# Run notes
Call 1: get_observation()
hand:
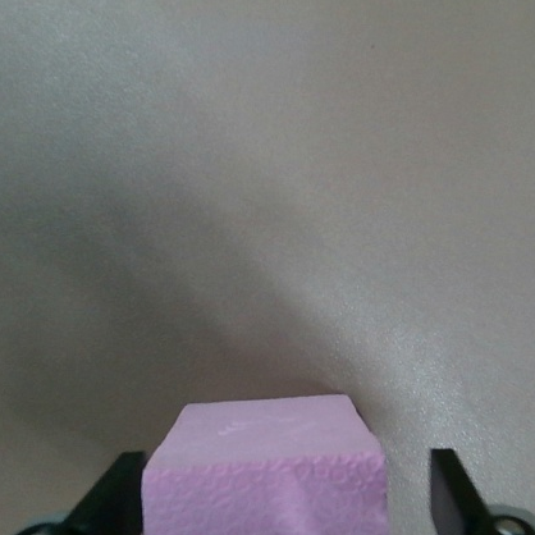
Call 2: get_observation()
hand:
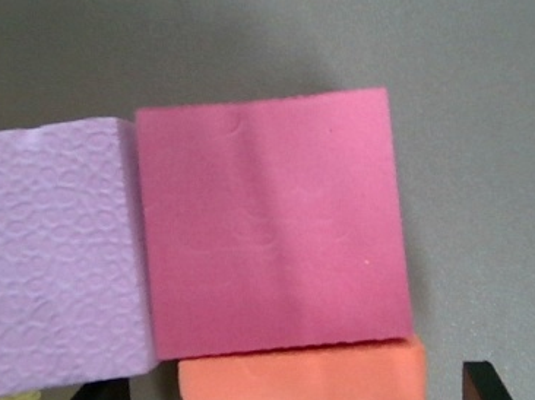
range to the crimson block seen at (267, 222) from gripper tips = 59 mm
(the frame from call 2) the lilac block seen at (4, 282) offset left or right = 59 mm left
